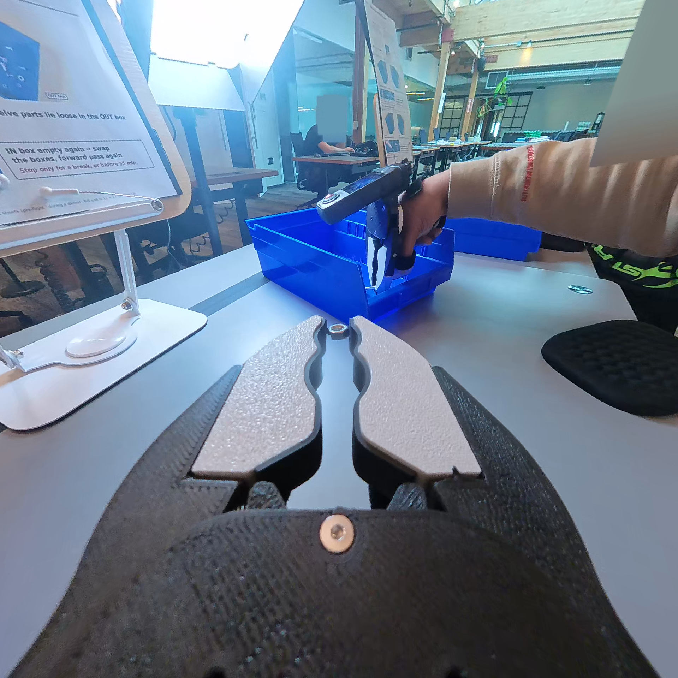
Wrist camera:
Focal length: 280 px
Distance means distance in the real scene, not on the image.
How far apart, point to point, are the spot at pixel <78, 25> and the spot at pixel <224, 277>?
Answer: 333 millimeters
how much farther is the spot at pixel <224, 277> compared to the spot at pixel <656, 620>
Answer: 391 millimeters
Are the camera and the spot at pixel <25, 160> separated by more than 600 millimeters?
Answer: No
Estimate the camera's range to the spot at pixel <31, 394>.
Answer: 295 millimeters
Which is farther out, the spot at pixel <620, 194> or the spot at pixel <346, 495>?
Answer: The spot at pixel <620, 194>
